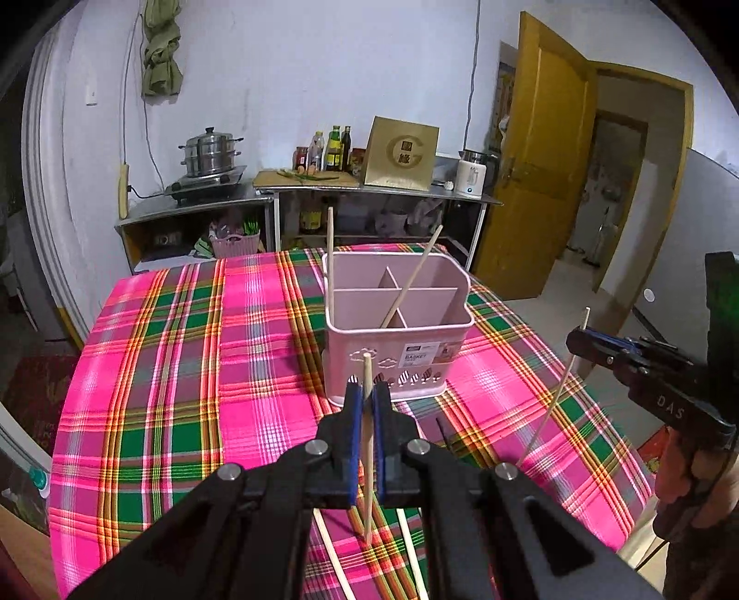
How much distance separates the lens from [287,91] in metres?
1.063

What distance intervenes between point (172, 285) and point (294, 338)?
0.962 feet

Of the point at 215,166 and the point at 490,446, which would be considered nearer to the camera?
the point at 490,446

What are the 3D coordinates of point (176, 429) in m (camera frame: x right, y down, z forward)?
(-0.206, 0.122, 0.242)

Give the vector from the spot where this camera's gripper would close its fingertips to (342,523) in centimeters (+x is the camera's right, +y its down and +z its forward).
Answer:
(-2.0, 14.5, 7.0)

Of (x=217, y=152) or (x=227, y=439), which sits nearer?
(x=227, y=439)

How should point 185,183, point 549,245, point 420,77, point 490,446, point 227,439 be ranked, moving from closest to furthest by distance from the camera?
point 227,439
point 490,446
point 185,183
point 420,77
point 549,245

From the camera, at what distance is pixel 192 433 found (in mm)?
244

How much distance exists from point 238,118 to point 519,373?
1.569 metres

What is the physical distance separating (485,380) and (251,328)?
33.3cm

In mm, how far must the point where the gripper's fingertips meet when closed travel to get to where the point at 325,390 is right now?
195

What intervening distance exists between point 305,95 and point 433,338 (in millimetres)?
1469

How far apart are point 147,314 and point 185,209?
0.729m

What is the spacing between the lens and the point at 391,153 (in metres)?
1.019

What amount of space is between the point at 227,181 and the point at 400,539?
1183 mm

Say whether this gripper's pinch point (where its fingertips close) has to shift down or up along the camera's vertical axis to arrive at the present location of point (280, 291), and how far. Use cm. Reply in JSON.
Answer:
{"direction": "up", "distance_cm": 7.9}

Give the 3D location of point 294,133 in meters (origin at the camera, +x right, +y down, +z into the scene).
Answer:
(-0.364, -0.953, 1.216)

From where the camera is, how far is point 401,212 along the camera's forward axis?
151.7 centimetres

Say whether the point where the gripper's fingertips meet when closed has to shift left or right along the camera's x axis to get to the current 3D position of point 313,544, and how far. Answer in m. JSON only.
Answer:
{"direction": "left", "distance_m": 0.044}

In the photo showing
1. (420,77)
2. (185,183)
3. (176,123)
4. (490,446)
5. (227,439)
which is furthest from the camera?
(420,77)

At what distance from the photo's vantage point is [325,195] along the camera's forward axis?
136.4 centimetres

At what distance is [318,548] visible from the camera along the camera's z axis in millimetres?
178

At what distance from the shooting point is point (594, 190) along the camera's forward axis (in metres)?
2.429

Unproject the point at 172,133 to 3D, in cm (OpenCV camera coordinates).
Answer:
(-100.6, -96.4, 99.2)

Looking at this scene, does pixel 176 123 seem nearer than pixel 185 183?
No

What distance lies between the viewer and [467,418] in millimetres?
301

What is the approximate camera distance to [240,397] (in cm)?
29.4
